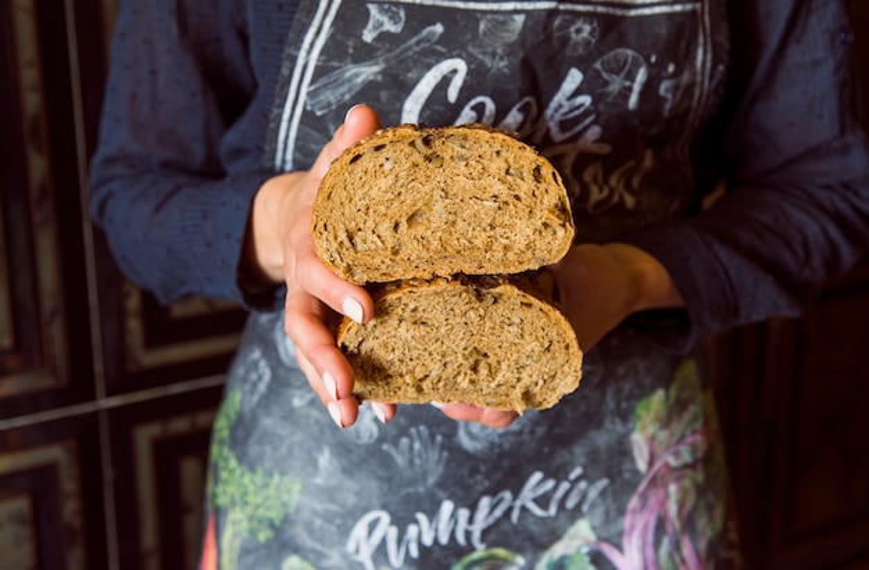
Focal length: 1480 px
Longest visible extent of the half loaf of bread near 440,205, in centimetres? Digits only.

13.0

